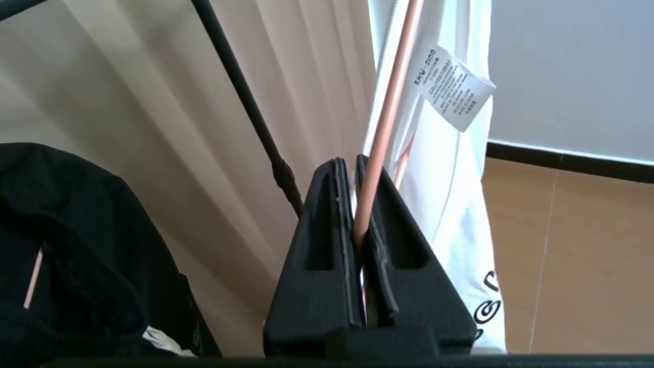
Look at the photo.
what is distance of pixel column 232, row 163 to the camera
Answer:
86.6 cm
the depth at pixel column 122, row 51?
Answer:
59.6 cm
Can you tell how far pixel column 200, row 151 is from the camera?
Answer:
78.1 cm
From the camera's point of view, how much farther is pixel column 553, row 191 than pixel column 565, row 258?
Answer:
19.2 cm
distance camera pixel column 285, row 30
Answer:
86.5 cm
What distance is pixel column 279, row 66 from the camera at?
Answer:
88.4 cm
how far is pixel column 285, row 30 from pixel column 200, row 151 in real life
Answer:
39.0 cm
Distance of pixel column 553, row 191 relative to pixel column 232, row 163?
Answer:
123.9 cm
